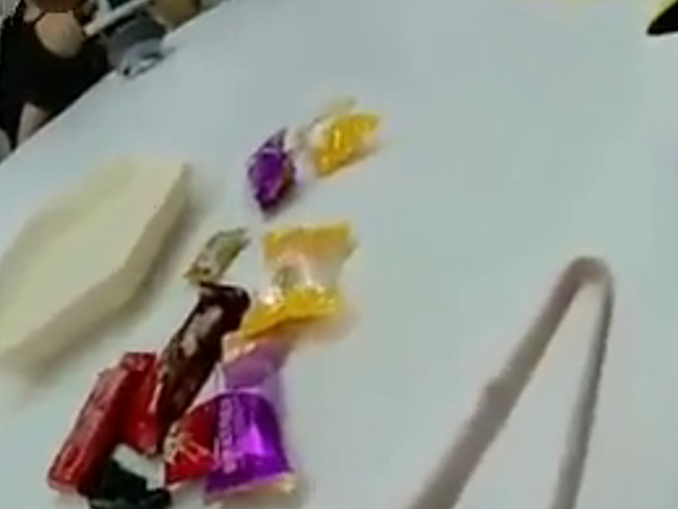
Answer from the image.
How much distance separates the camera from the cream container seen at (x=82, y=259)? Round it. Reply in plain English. 0.41 m or so.
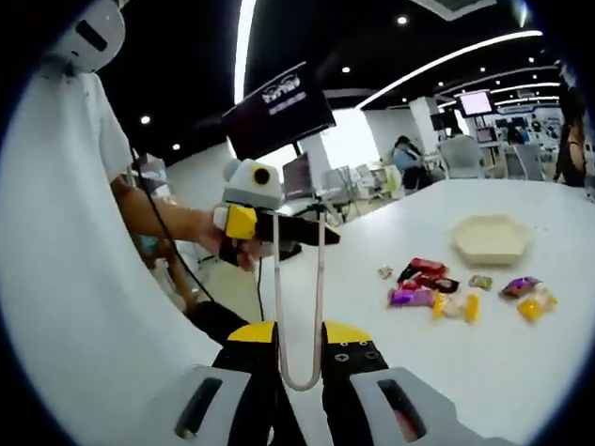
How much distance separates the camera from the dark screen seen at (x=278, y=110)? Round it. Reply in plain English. 0.85 m or so.
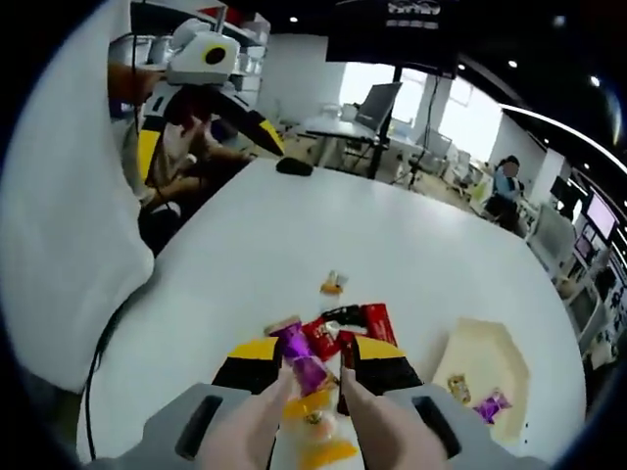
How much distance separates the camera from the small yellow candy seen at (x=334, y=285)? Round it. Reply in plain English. 0.25 m or so.
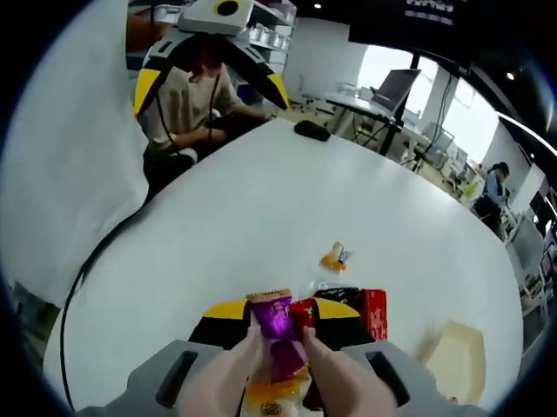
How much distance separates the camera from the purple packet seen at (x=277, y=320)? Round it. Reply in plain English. 0.13 m or so.
